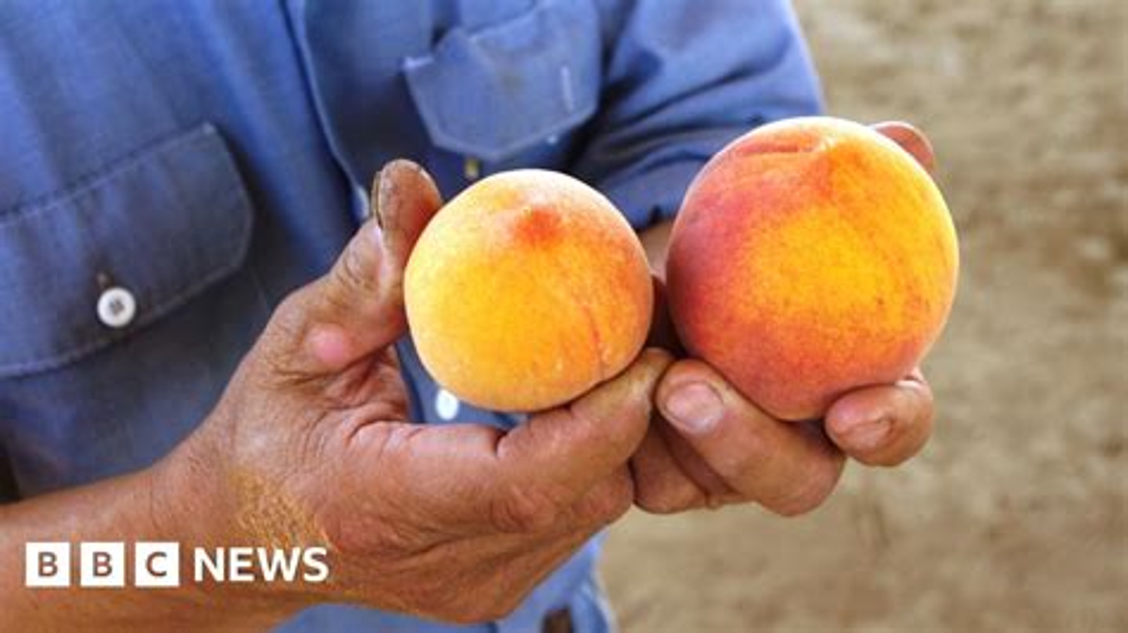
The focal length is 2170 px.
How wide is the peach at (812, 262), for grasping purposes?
3.2 inches
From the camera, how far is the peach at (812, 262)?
24.1 inches
